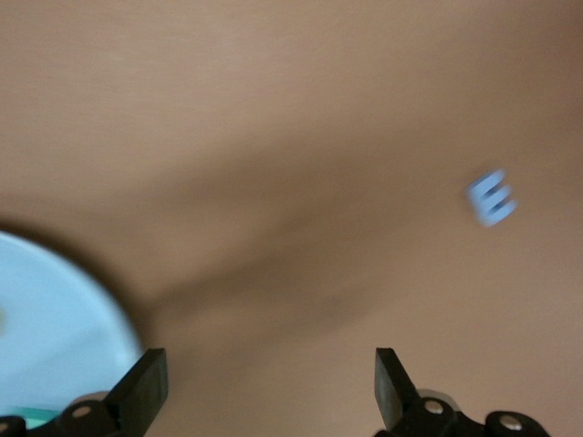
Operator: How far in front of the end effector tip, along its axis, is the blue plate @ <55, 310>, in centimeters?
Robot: Roughly 5.8 cm.
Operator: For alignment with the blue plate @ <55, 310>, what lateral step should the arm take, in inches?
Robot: 5.6 in to the left.
